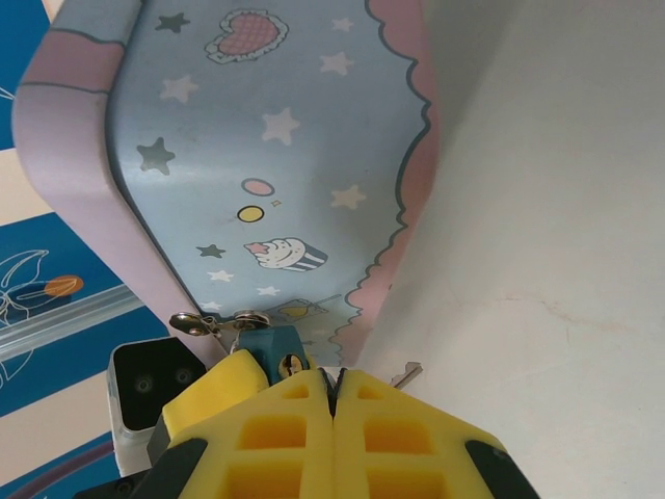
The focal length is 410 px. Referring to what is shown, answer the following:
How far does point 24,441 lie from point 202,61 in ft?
2.727

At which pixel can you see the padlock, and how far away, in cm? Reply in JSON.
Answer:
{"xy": [272, 344], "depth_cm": 11.8}

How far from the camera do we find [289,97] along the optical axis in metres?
0.076

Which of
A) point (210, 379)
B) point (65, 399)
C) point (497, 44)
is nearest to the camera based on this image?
point (210, 379)

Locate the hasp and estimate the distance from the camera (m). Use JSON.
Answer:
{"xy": [213, 323], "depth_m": 0.131}

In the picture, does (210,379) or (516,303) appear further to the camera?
(516,303)

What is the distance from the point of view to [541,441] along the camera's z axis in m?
0.201

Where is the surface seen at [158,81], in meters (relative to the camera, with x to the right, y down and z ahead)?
(-0.032, -0.031, 0.076)

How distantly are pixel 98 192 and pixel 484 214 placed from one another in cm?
15.5

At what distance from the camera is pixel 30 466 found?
0.645 meters

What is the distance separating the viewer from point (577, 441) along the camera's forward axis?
181 mm

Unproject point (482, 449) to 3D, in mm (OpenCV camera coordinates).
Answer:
(23, 31, 62)

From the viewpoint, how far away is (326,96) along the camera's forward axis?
76mm

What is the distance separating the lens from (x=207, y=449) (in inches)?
2.42

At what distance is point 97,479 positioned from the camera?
0.645 meters

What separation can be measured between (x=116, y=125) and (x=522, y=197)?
0.146 meters

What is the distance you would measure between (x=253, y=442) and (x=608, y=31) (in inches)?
5.68

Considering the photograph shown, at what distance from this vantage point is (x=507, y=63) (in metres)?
0.148

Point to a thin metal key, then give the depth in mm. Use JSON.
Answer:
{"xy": [407, 370], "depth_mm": 282}

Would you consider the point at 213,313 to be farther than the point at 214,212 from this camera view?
Yes
